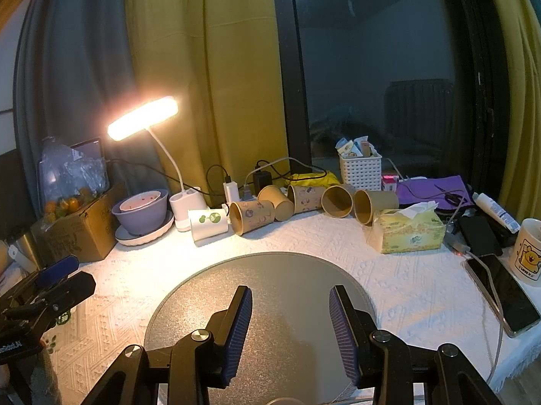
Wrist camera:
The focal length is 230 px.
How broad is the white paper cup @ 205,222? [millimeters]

80 millimeters

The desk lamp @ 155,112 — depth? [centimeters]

35.6 centimeters

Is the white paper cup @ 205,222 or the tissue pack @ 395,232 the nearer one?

The tissue pack

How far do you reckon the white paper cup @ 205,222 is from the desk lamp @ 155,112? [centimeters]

25.4 centimeters

